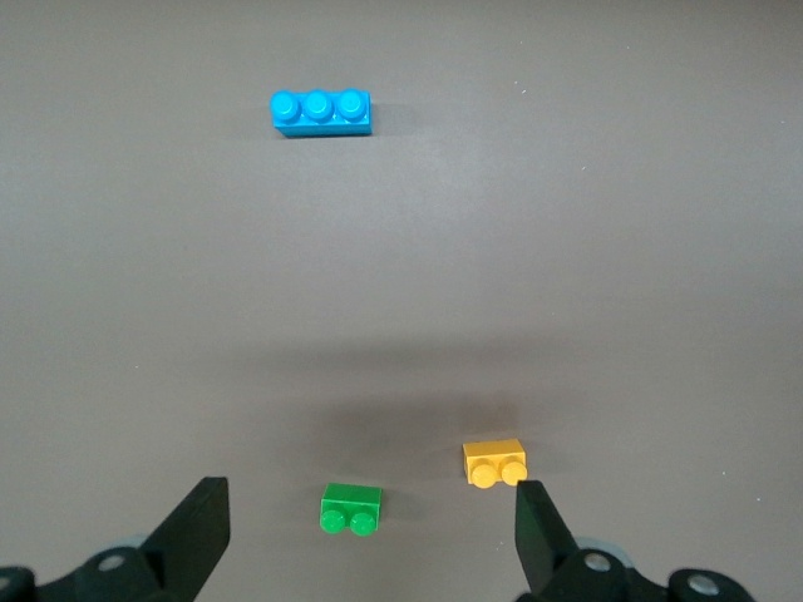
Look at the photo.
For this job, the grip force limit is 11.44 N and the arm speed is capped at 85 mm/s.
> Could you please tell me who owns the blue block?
The photo can't show that.
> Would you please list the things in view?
Three toy blocks and two black gripper fingers.
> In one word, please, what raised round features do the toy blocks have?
Studs
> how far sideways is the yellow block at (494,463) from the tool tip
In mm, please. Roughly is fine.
Approximately 104 mm to the right.
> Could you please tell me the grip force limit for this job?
The grip force limit is 11.44 N.
